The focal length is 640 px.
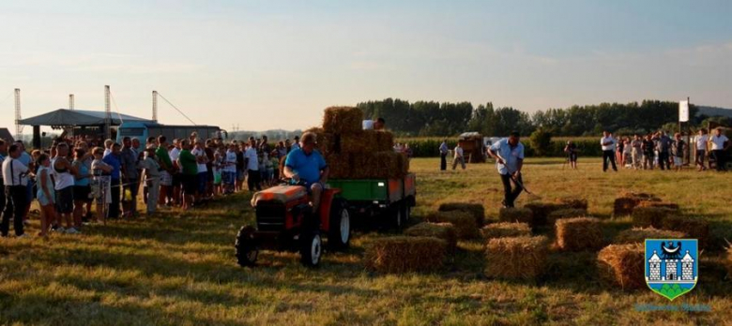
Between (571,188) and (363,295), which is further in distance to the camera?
(571,188)

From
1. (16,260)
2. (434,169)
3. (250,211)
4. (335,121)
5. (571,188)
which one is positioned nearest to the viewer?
(16,260)

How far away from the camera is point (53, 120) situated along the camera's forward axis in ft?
136

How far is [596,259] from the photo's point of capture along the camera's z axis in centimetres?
761

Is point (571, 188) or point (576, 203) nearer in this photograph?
point (576, 203)

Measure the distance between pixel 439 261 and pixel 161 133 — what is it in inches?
1170

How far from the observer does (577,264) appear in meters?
7.80

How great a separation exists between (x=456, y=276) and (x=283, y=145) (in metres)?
15.1

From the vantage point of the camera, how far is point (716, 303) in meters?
6.02

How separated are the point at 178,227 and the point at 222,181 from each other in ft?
19.9

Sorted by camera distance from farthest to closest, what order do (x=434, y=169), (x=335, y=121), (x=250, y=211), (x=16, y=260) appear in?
1. (x=434, y=169)
2. (x=250, y=211)
3. (x=335, y=121)
4. (x=16, y=260)

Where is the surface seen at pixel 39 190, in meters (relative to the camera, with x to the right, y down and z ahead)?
(-5.33, 0.45, 10.50)

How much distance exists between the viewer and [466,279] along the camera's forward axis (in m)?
7.33

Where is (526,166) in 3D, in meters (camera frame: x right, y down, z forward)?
(8.88, 0.18, 35.66)

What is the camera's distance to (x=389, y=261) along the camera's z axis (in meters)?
7.68

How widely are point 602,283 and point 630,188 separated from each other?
12203mm

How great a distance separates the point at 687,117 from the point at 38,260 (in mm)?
24863

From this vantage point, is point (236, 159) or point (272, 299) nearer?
point (272, 299)

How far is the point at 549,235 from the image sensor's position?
10.4 metres

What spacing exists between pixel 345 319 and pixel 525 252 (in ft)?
7.94

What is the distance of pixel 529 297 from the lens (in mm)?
6434

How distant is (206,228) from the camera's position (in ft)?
38.7

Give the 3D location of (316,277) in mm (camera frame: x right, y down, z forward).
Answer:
(-582, 1358, 7586)
